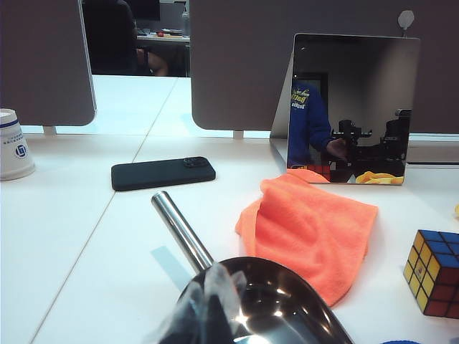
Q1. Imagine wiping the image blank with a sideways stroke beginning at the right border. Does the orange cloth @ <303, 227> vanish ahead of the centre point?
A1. Yes

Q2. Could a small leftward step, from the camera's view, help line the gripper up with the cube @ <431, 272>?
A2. No

